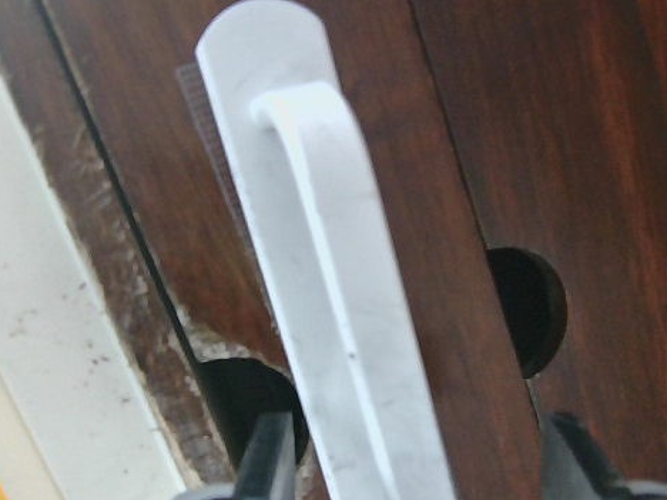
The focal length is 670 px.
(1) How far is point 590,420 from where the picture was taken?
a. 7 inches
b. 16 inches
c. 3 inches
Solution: a.
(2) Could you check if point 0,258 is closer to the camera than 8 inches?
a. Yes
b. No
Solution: a.
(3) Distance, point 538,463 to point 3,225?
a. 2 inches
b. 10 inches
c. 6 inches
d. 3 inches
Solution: c.
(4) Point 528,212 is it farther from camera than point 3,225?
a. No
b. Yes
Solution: b.
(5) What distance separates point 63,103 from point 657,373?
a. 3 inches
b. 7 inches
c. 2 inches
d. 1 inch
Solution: b.
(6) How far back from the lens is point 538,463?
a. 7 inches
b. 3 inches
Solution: a.
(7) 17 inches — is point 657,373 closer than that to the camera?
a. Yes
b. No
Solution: a.
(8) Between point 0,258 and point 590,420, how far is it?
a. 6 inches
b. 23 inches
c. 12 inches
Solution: a.
